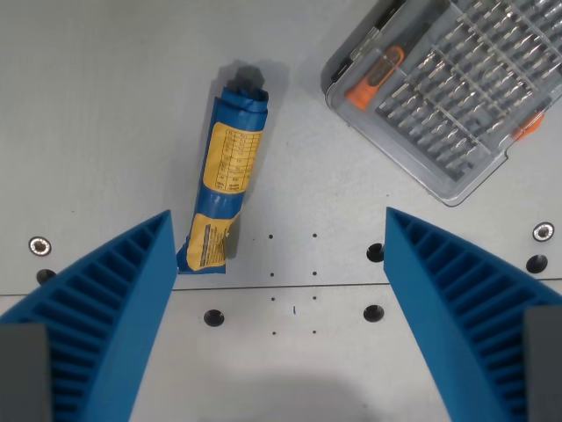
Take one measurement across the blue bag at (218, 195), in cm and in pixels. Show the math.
Real size ≈ 14.9 cm
Endpoints: (200, 272), (247, 83)
Apparent size = √((247 − 200)² + (272 − 83)²) = 195 px
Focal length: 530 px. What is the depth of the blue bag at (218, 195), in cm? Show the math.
Depth = focal length × real size ÷ apparent size = 530 × 14.9 ÷ 195 = 40.5 cm
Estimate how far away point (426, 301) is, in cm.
12.4
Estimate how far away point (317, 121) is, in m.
0.393
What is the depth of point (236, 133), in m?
0.361
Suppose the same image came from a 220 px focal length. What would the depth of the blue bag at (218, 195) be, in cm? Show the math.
Depth = focal length × real size ÷ apparent size = 220 × 14.9 ÷ 195 = 16.8 cm
